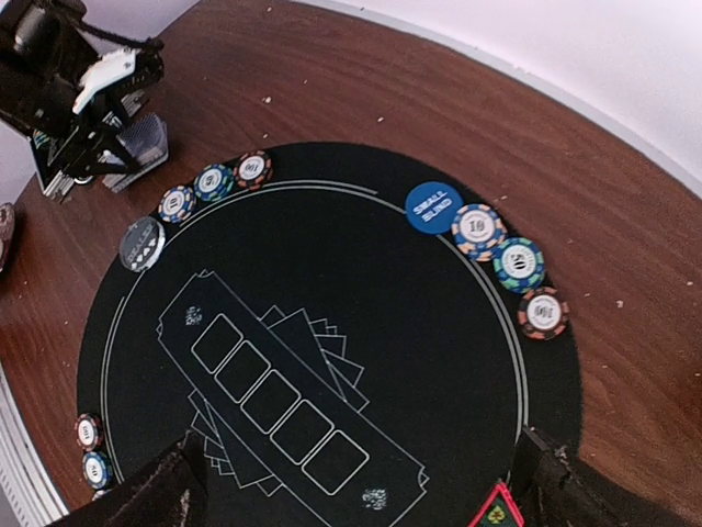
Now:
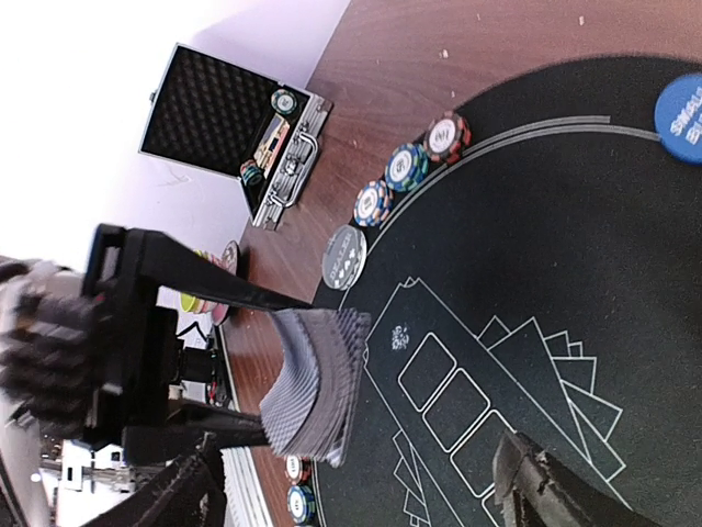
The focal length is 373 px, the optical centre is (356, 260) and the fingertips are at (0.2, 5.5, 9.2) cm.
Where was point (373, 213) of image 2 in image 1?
[178, 213]
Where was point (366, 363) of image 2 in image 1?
[161, 336]
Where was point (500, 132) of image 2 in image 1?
[296, 179]
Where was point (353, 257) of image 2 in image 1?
[153, 245]
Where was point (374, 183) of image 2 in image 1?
[182, 188]
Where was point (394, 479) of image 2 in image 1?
[192, 430]
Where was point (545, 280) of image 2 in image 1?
[313, 285]
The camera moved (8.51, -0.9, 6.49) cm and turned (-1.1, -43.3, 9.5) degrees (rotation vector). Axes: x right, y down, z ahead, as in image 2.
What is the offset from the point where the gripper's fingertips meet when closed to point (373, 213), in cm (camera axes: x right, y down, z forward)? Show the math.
Same point in image 1: (178, 213)
Lens distortion: too large to triangulate
Estimated depth: about 31.3 cm
Right of the camera = (x - centre x) * depth / focal length = (373 - 356) * 31.3 / 373 = 1.4 cm
Down from the camera = (y - centre y) * depth / focal length = (213 - 260) * 31.3 / 373 = -3.9 cm
From the fingertips = (right, down, depth) - fingertips = (1.4, -3.9, 31.3) - (0.2, 5.5, 9.2) = (1.2, -9.4, 22.1) cm
Between the fingers? no
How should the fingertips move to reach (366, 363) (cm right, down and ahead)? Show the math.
Same point in image 1: (161, 336)
Lens distortion: too large to triangulate
Estimated depth: about 29.0 cm
Right of the camera: about 0.8 cm
Down from the camera: about 8.2 cm
From the fingertips = (right, down, depth) - fingertips = (0.8, 8.2, 29.0) - (0.2, 5.5, 9.2) = (0.6, 2.7, 19.8) cm
Between the fingers? no
